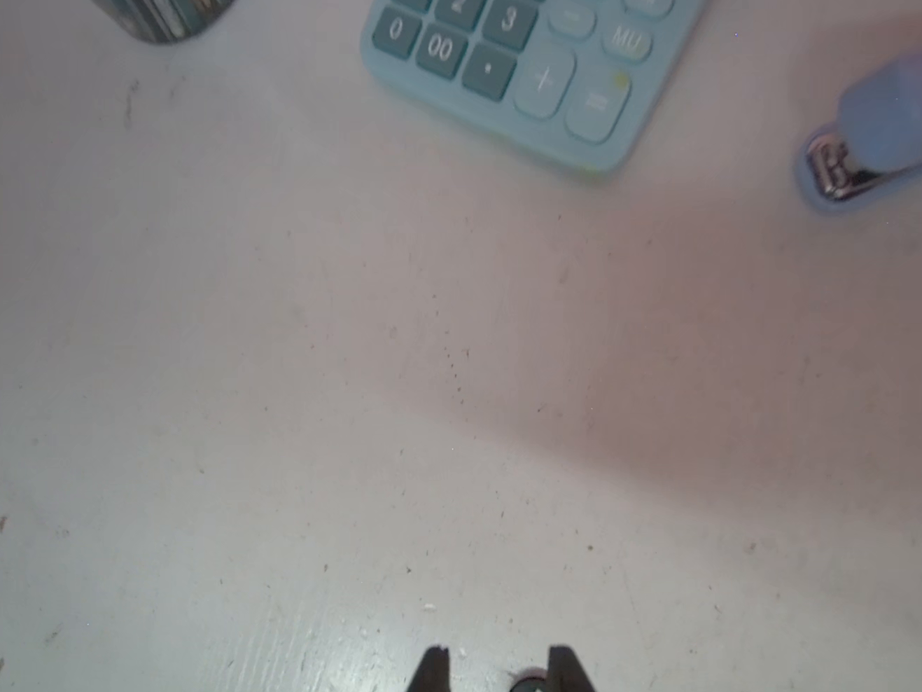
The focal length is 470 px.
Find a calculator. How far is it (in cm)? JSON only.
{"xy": [548, 64], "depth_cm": 16.9}
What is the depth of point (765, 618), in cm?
15.8
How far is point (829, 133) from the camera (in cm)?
15.9
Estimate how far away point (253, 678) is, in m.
0.20
